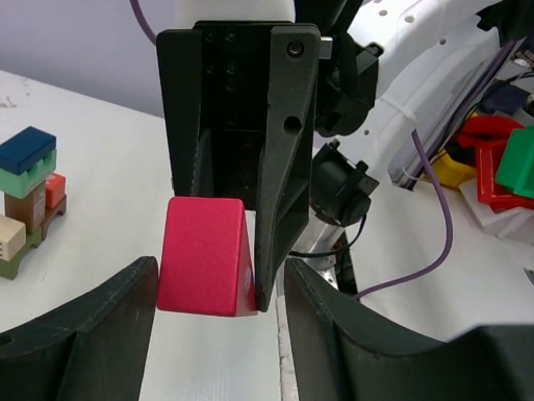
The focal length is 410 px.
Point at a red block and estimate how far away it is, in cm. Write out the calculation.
Pixel: (206, 274)
Edge pixels: (206, 314), (213, 198)
Span in pixels = √((213 - 206)² + (314 - 198)²) = 116 px
Real span ≈ 4.4 cm
Depth = focal length × real span / span in pixels = 410 × 4.4 / 116 = 15.6 cm
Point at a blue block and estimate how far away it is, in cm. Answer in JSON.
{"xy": [26, 148], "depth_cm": 37.9}
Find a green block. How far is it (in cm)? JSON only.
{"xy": [17, 185], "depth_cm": 37.9}
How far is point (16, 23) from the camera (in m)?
0.68
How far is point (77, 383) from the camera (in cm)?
8.1
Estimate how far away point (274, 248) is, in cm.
20.0
